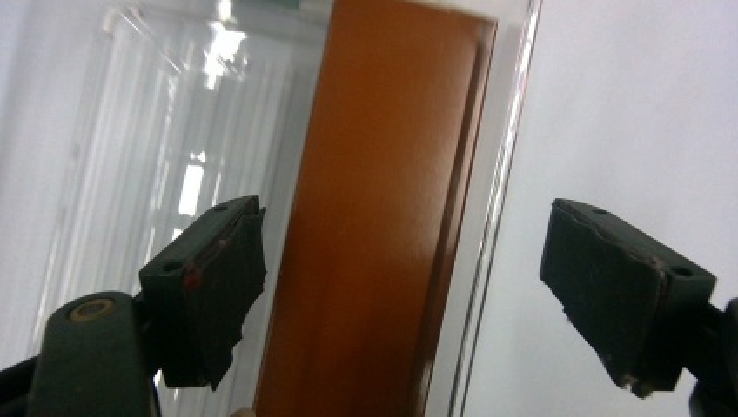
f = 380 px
Query: Estimate how far from the lens the spot at pixel <169, 165> is.
A: 280 mm
B: 164 mm
Result: B
Query: Which is closer to where the photo was taken from, the spot at pixel <98, 143> or the spot at pixel <364, 120>?
A: the spot at pixel <364, 120>
B: the spot at pixel <98, 143>
Result: A
Query: Estimate the distance between the camera and the spot at pixel <46, 124>.
A: 86 mm
B: 162 mm
Result: B
Query: From this vantage point, how far off is the spot at pixel <730, 120>?
A: 388 mm
B: 849 mm
C: 177 mm
Result: C
Query: i need the depth for the spot at pixel <33, 280>
A: 759 mm
B: 161 mm
C: 74 mm
D: 349 mm
Result: B
Query: Give the depth of the spot at pixel <404, 282> relative to the camera.
A: 308 mm
B: 524 mm
C: 181 mm
D: 106 mm
Result: D
Query: How far is it from the spot at pixel <33, 280> over to the spot at pixel <169, 165>?
A: 76 mm
B: 45 mm
Result: A
Query: For the log: distance between the spot at pixel <364, 120> and the spot at pixel <46, 124>?
A: 285 mm
B: 149 mm
Result: B
